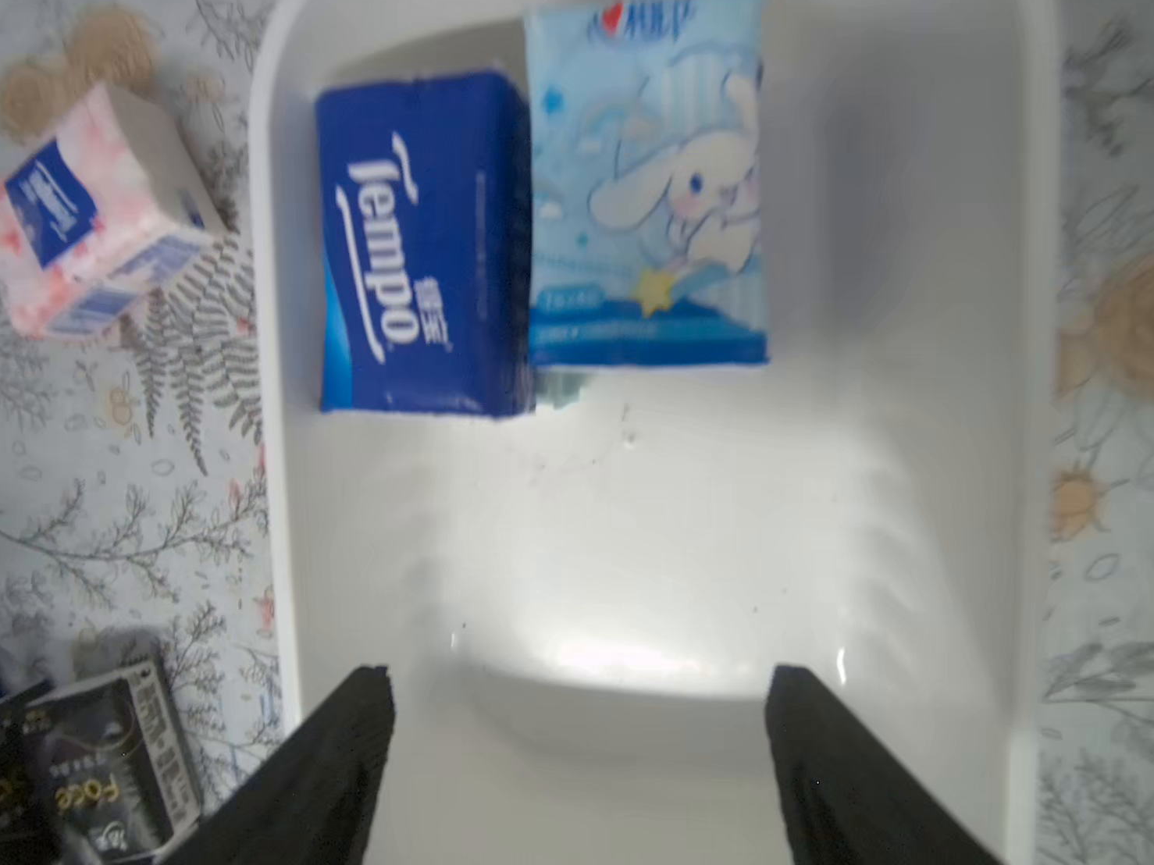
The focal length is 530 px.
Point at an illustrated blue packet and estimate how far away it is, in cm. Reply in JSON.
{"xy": [646, 69], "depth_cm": 10.5}
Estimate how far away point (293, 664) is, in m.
0.127
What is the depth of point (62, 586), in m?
0.223
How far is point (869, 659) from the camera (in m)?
0.166
